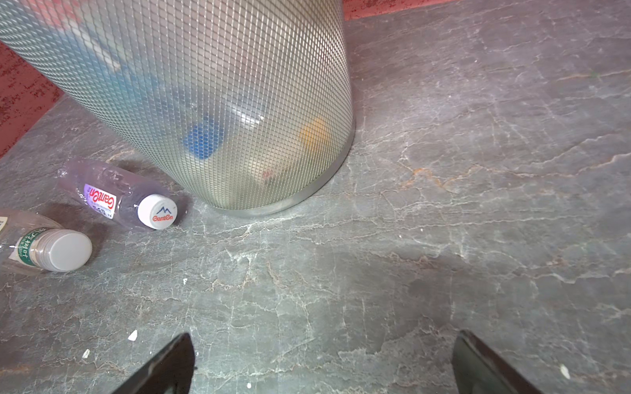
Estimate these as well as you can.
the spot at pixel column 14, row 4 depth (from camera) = 0.117 m
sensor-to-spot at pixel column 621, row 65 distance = 0.252 m
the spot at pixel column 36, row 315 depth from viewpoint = 0.288 m
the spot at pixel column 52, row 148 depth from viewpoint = 0.484 m
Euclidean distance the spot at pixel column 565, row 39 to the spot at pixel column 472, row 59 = 0.093 m
